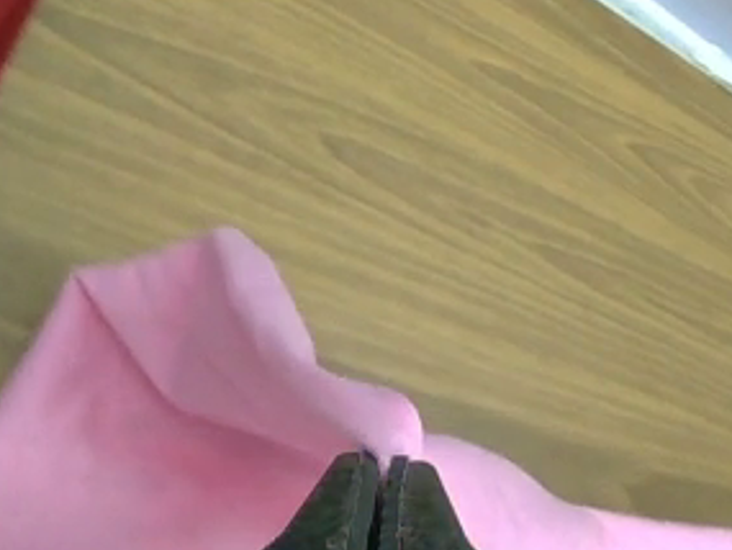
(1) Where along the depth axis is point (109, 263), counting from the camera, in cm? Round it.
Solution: 37
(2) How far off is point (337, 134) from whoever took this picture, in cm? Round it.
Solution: 43
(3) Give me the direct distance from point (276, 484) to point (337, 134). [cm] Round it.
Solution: 15
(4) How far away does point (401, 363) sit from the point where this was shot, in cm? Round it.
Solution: 42
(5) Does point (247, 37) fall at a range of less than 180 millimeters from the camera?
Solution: no
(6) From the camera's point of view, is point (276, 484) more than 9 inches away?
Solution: yes
